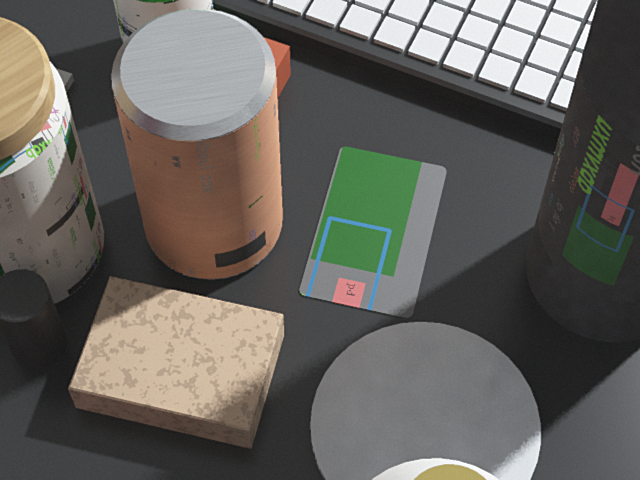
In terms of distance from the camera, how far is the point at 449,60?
0.66 metres

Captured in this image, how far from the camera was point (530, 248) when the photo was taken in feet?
1.98

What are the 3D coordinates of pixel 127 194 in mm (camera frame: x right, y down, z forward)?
(-94, -22, 635)

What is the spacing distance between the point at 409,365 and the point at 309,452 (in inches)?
2.36

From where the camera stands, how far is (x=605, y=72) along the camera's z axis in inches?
18.06

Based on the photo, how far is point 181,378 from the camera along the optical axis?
1.842ft

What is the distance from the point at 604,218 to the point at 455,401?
0.372 feet

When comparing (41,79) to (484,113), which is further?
(484,113)

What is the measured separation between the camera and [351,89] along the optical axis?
667 mm

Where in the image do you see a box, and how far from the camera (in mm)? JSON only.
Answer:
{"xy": [178, 361], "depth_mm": 566}

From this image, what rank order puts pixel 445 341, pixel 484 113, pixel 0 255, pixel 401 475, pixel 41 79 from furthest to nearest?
pixel 484 113, pixel 445 341, pixel 0 255, pixel 41 79, pixel 401 475

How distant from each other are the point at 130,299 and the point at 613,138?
22.8cm

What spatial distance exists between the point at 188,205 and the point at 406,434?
5.41 inches

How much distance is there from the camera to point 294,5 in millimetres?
673

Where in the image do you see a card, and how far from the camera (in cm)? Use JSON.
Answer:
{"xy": [374, 232], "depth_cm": 62.3}

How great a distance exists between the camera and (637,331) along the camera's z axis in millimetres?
587

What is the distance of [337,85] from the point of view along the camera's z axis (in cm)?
66.8

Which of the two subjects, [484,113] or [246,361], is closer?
[246,361]

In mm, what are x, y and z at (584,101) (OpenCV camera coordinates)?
(98, -51, 484)
